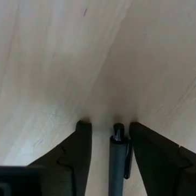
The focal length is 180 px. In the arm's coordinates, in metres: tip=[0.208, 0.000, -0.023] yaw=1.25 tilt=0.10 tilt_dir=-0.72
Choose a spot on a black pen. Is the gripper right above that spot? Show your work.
Black pen: at (117, 162)
Spot straight below the gripper: (108, 130)
Error right in the picture ~ 0.006 m
Error up in the picture ~ -0.011 m
Picture right, in the arm's axes = (cos(yaw), sin(yaw)) = (cos(1.25), sin(1.25)) = (0.315, 0.949)
Picture up, in the arm's axes = (-sin(yaw), cos(yaw)) = (-0.949, 0.315)
Move = error right * picture right + error up * picture up = 0.006 * (0.315, 0.949) + (-0.011) * (-0.949, 0.315) = (0.012, 0.002) m
Goal = tip + move = (0.208, 0.000) + (0.012, 0.002) = (0.220, 0.002) m
Length of the move = sqrt(0.012**2 + 0.002**2) = 0.012 m
Lined up (within 0.02 m)? 0.012 < 0.02, so yes
